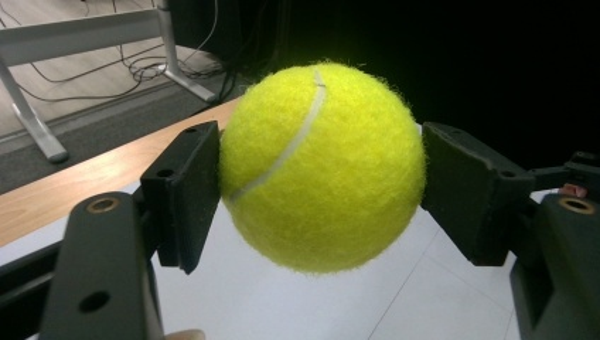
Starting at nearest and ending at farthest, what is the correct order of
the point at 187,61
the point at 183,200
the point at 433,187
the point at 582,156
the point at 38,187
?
the point at 183,200 → the point at 433,187 → the point at 582,156 → the point at 38,187 → the point at 187,61

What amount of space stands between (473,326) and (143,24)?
1949 millimetres

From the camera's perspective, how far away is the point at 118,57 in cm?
208.6

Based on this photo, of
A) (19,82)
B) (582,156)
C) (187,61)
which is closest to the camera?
(582,156)

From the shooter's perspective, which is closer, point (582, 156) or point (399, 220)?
point (399, 220)

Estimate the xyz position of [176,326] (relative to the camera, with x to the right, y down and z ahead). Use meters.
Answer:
(-0.101, 0.128, 0.250)

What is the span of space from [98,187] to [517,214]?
42.6 cm

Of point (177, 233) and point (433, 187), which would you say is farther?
point (433, 187)

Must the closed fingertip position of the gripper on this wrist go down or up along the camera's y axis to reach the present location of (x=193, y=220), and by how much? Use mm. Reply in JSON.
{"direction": "down", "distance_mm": 18}

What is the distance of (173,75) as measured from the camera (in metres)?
1.888

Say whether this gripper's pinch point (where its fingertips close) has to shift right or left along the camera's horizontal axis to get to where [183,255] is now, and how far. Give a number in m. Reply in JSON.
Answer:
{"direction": "left", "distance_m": 0.036}

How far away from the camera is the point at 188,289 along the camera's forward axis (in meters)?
0.274

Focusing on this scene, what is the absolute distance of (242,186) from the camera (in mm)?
95

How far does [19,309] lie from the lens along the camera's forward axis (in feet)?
0.209

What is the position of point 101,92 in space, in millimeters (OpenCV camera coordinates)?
(-1134, -442, 1740)

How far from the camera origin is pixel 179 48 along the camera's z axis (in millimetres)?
2204

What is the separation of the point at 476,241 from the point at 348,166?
0.130 feet

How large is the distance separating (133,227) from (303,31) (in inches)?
60.72

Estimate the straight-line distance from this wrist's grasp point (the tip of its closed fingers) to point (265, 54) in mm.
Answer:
1740

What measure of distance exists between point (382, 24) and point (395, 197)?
111.6 cm

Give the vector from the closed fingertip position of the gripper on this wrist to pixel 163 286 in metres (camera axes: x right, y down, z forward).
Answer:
(-0.127, 0.109, 0.165)

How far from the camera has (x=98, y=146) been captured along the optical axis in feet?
4.588

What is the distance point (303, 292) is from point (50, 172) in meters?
1.412

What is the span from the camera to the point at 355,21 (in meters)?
1.153

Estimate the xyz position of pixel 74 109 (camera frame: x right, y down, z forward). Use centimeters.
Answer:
(-117.5, -31.5, 158.7)

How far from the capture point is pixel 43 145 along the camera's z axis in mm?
1295

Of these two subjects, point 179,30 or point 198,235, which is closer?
point 198,235
